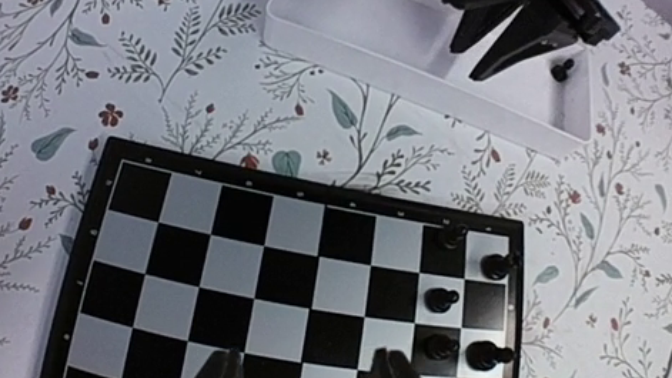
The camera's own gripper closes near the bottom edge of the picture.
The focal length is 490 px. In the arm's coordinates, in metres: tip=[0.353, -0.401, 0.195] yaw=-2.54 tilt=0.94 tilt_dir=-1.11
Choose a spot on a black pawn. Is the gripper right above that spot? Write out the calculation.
Black pawn: at (440, 298)
Going straight down, the gripper lands at: (251, 362)
Error right in the image ~ 0.111 m
Error up in the image ~ 0.036 m
Image right, in the arm's axes = (cos(yaw), sin(yaw)) = (cos(-2.54), sin(-2.54)) = (-0.824, -0.566)
Image up, in the arm's axes = (-sin(yaw), cos(yaw)) = (0.566, -0.824)
Move = error right * image right + error up * image up = 0.111 * (-0.824, -0.566) + 0.036 * (0.566, -0.824) = (-0.071, -0.092) m
New position = tip + move = (0.353, -0.401) + (-0.071, -0.092) = (0.282, -0.493) m
Distance to move = sqrt((-0.071)**2 + (-0.092)**2) = 0.116 m
Lined up (within 0.02 m)? 0.116 >= 0.02, so no
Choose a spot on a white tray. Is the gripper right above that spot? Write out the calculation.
White tray: at (354, 9)
Going straight down, the gripper lands at: (251, 362)
Error right in the image ~ 0.072 m
Error up in the image ~ 0.262 m
Image right, in the arm's axes = (cos(yaw), sin(yaw)) = (cos(-2.54), sin(-2.54)) = (-0.824, -0.566)
Image up, in the arm's axes = (-sin(yaw), cos(yaw)) = (0.566, -0.824)
Move = error right * image right + error up * image up = 0.072 * (-0.824, -0.566) + 0.262 * (0.566, -0.824) = (0.089, -0.257) m
New position = tip + move = (0.353, -0.401) + (0.089, -0.257) = (0.442, -0.658) m
Distance to move = sqrt(0.089**2 + (-0.257)**2) = 0.272 m
Lined up (within 0.02 m)? 0.272 >= 0.02, so no
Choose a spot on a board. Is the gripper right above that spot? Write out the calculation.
Board: at (201, 256)
Going straight down, the gripper lands at: (251, 362)
Error right in the image ~ -0.030 m
Error up in the image ~ 0.059 m
Image right, in the arm's axes = (cos(yaw), sin(yaw)) = (cos(-2.54), sin(-2.54)) = (-0.824, -0.566)
Image up, in the arm's axes = (-sin(yaw), cos(yaw)) = (0.566, -0.824)
Move = error right * image right + error up * image up = -0.030 * (-0.824, -0.566) + 0.059 * (0.566, -0.824) = (0.058, -0.032) m
New position = tip + move = (0.353, -0.401) + (0.058, -0.032) = (0.411, -0.433) m
Distance to move = sqrt(0.058**2 + (-0.032)**2) = 0.066 m
Lined up (within 0.02 m)? 0.066 >= 0.02, so no
